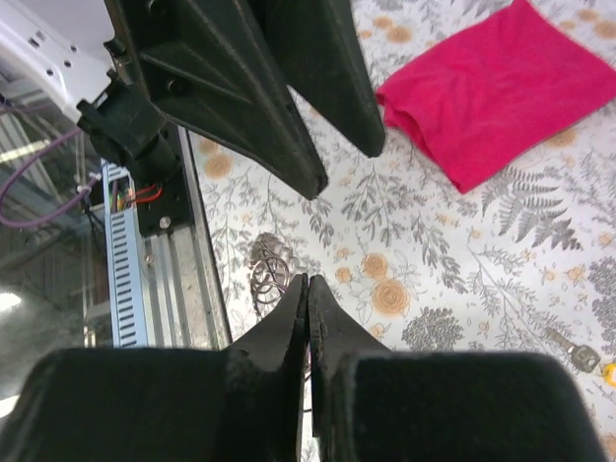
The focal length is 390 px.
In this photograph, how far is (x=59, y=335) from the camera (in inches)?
17.79

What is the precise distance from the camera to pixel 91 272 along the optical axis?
1.593 ft

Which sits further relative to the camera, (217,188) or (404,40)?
(404,40)

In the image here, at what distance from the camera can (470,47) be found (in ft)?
1.825

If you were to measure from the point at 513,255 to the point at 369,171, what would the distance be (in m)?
0.197

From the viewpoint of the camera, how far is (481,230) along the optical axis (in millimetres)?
448

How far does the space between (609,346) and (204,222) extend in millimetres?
470

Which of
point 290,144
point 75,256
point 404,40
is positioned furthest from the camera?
point 404,40

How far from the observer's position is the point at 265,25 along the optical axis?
158 mm

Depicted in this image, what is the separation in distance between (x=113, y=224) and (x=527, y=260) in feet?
1.682

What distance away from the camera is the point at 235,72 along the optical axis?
119 mm

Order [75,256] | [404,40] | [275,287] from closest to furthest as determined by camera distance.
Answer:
1. [275,287]
2. [75,256]
3. [404,40]

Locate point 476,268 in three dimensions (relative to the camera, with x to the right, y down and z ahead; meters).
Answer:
(0.189, 0.042, 0.429)

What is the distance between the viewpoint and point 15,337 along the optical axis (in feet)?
1.503

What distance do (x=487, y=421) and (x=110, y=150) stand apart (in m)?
0.467

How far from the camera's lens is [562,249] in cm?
42.7

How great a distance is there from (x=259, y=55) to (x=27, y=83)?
2.463 ft

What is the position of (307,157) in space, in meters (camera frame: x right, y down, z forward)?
(0.000, -0.023, 0.123)

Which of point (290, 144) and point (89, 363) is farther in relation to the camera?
point (290, 144)

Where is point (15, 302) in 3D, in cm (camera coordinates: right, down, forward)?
(-36.5, 9.0, 47.8)

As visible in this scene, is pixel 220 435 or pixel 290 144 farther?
pixel 290 144

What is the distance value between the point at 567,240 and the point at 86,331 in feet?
1.852

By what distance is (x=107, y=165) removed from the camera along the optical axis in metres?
0.560
